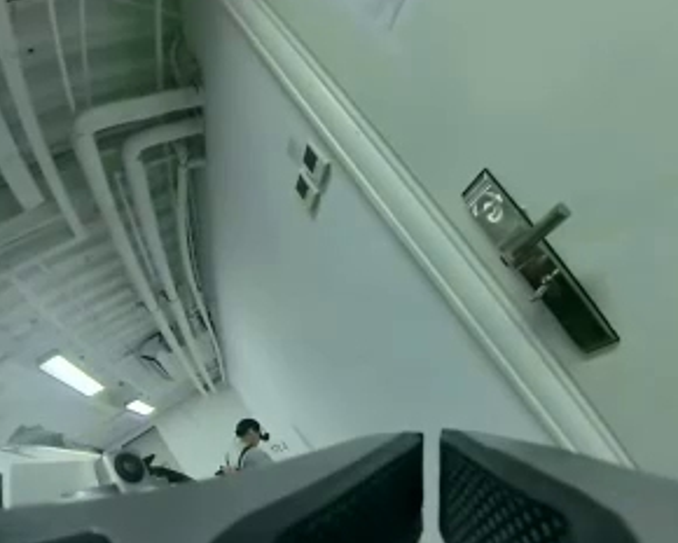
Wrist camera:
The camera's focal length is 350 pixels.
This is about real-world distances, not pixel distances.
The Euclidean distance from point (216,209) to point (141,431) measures 459.0 cm.
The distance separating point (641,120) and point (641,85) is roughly 3.9 cm.
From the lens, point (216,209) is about 175.7 cm away.
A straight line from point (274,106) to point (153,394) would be 447.1 cm long.
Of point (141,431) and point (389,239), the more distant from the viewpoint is point (141,431).
